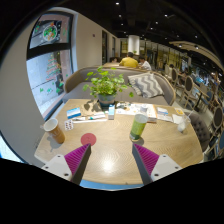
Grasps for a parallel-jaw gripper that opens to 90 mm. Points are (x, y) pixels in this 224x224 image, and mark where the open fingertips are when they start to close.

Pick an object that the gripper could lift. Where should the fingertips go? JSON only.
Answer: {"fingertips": [[133, 111], [151, 112]]}

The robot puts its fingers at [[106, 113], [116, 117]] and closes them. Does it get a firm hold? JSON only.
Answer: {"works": true}

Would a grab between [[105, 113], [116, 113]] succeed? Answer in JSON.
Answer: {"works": true}

